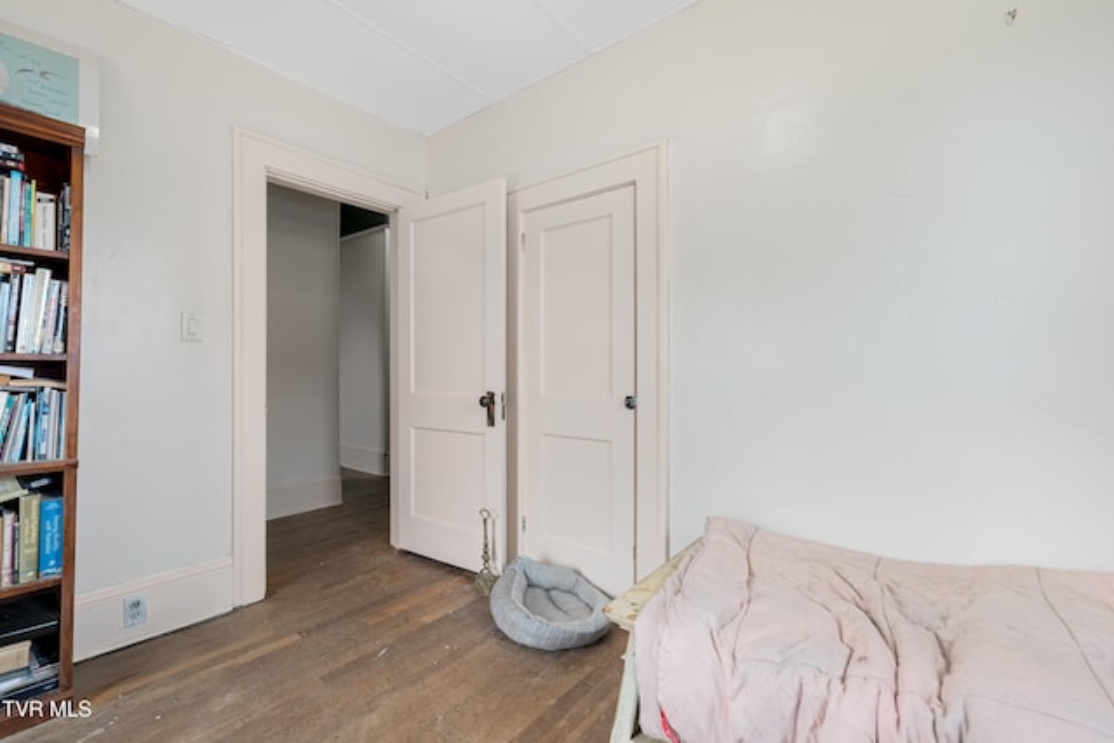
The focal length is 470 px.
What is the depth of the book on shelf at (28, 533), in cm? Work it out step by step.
Endpoints: (30, 494), (26, 583)
Real size ≈ 27.5 cm
Size in pixels = √((30 − 26)² + (583 − 494)²) = 89 px
Depth = focal length × real size ÷ size in pixels = 470 × 27.5 ÷ 89 = 145.2 cm
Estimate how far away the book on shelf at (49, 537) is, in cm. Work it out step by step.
Endpoints: (52, 496), (50, 577)
Real size ≈ 25.2 cm
Size in pixels = √((52 − 50)² + (577 − 496)²) = 81 px
Depth = focal length × real size ÷ size in pixels = 470 × 25.2 ÷ 81 = 146.2 cm
